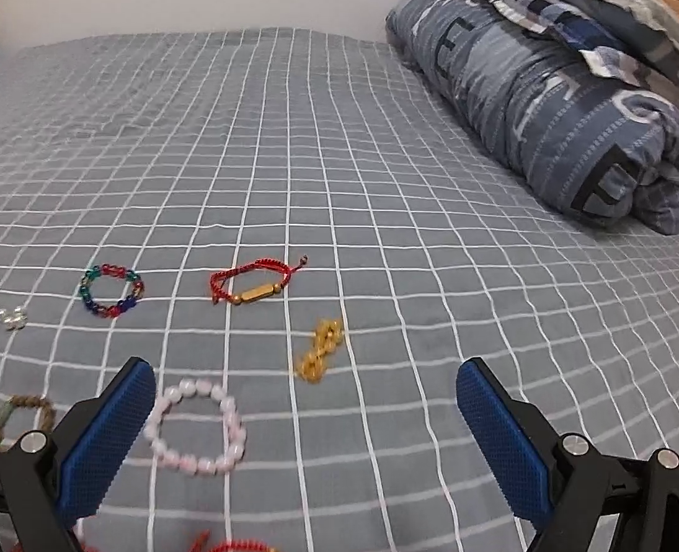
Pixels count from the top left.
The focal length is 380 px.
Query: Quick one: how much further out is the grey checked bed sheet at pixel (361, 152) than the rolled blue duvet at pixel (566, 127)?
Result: 5.5 inches
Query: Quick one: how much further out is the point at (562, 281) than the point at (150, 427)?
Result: 6.8 inches
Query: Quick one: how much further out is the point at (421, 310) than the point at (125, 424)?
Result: 10.1 inches
